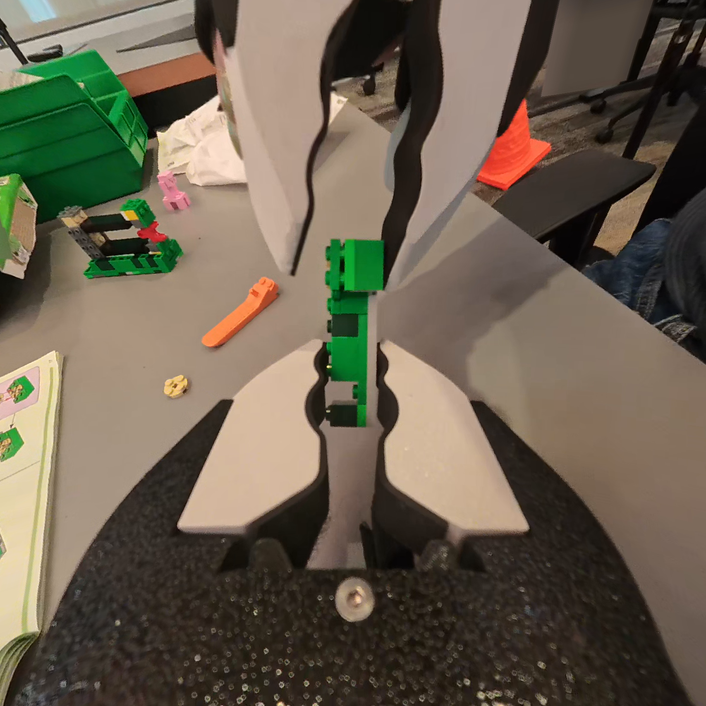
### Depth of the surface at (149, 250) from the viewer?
~31.6 centimeters

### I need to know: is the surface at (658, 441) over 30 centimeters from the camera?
No

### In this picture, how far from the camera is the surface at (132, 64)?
~61.3 centimeters

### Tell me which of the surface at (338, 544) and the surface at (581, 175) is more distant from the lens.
The surface at (581, 175)

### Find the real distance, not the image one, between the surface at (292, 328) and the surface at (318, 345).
~13.0 centimeters

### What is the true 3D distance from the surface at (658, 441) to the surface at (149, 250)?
~39.5 centimeters

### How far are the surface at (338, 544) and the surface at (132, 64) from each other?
~84.8 centimeters

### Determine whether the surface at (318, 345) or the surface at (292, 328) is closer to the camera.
The surface at (318, 345)

